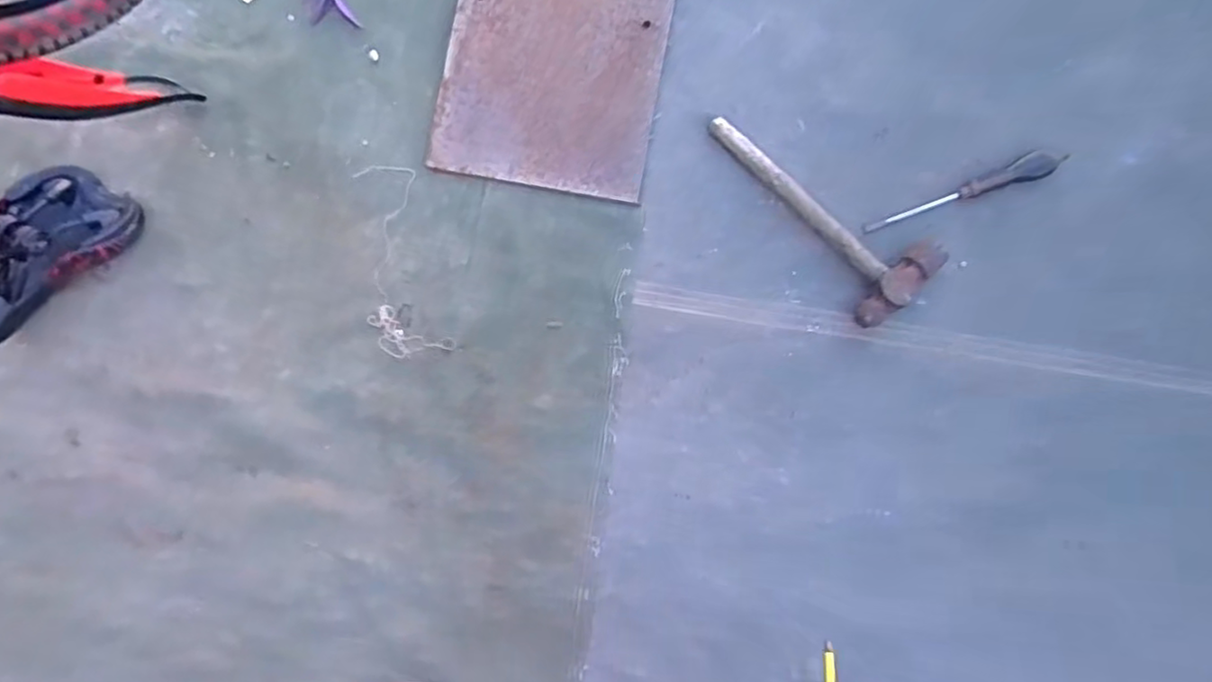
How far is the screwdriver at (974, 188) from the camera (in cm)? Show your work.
Edge pixels: (864, 225), (1064, 160)
Actual size across the line of sight ≈ 25.0 cm
Apparent size = √((1064 - 864)² + (225 - 160)²) = 210 px
Focal length ≈ 670 px
Depth = focal length × actual size / apparent size = 670 × 25.0 / 210 = 79.8 cm
